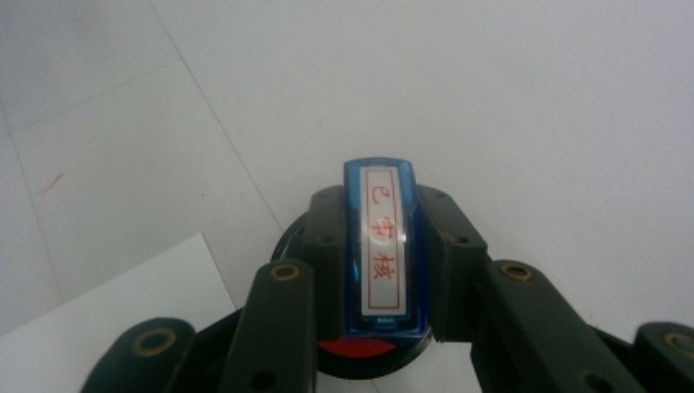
| estimated depth of the point at <395, 225> (meters) | 0.09 |
| estimated depth of the point at <537, 298> (meters) | 0.06 |
| estimated depth of the point at <462, 118> (meters) | 0.18 |
| estimated depth of the point at <562, 25> (meters) | 0.21 |
| estimated depth of the point at <82, 35> (meters) | 0.20 |
| estimated depth of the point at <94, 290> (meters) | 0.15 |
